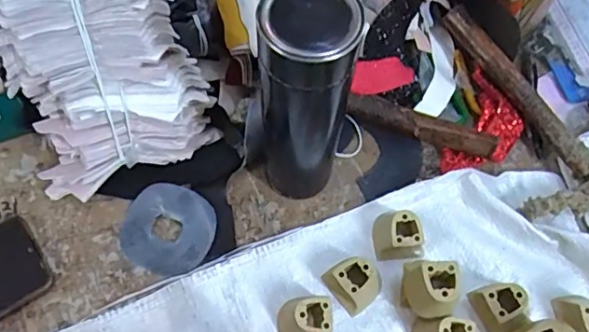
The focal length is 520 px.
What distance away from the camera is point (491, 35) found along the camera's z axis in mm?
542

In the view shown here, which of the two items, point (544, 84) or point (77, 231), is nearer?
point (77, 231)

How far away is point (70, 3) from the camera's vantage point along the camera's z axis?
38.1 cm

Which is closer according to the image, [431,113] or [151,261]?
[151,261]

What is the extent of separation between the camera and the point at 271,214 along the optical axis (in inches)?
19.21

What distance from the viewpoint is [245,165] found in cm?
49.9

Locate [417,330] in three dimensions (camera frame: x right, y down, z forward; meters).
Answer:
(0.104, 0.139, 0.443)

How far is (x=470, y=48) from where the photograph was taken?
535mm

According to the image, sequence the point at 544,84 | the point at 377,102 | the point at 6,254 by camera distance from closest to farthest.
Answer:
the point at 6,254 < the point at 377,102 < the point at 544,84

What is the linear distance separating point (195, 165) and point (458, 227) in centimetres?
25.3

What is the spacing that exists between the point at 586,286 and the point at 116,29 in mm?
452

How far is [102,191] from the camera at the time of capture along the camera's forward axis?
1.582ft

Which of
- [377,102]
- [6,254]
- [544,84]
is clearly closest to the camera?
[6,254]

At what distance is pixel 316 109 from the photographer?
15.00 inches

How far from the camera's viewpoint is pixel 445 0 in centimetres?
55.9

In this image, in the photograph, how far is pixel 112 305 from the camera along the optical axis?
17.23 inches

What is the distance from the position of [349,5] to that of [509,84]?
0.905ft

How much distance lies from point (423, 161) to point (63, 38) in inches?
13.36

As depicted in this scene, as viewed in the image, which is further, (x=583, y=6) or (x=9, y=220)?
(x=583, y=6)

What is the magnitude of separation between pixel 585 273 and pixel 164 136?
388 mm

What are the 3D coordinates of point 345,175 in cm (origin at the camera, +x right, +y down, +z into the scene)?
(4.9, 1.0, 50.8)

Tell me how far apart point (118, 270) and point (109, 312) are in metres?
0.038

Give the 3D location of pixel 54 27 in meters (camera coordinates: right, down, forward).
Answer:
(-0.176, -0.101, 0.384)
